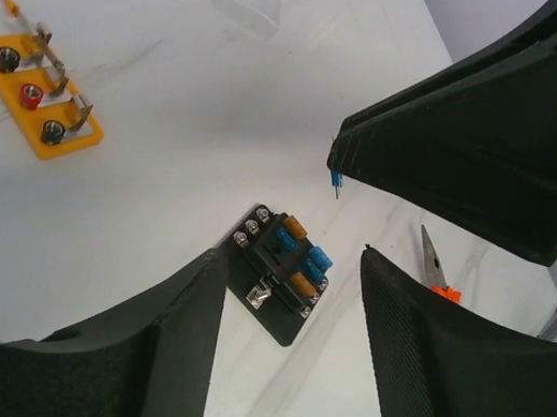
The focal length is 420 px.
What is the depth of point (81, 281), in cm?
23.0
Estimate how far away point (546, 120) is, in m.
0.121
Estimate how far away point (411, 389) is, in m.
0.087
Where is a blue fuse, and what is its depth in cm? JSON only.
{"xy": [318, 255], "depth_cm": 31.2}
